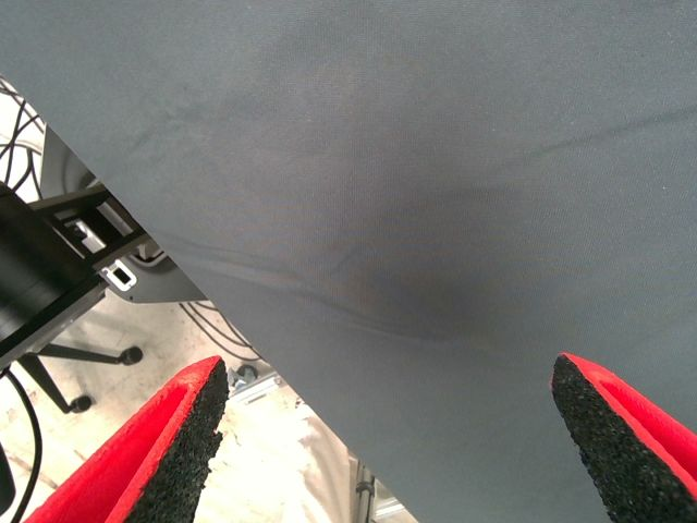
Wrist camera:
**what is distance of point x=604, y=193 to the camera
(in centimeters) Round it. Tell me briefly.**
The depth is 21cm.

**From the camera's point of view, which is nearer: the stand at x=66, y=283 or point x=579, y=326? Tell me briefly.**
Point x=579, y=326 is nearer.

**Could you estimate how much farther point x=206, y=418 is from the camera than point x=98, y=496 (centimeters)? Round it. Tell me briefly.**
Around 2cm, I think.

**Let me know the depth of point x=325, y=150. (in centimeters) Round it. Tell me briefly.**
Point x=325, y=150 sits about 21cm away.

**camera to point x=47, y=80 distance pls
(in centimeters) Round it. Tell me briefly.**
Approximately 21cm.

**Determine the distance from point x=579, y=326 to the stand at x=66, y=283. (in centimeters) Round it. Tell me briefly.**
It comes to 50cm.

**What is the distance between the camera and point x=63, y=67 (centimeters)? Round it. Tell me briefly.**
Close to 21cm.

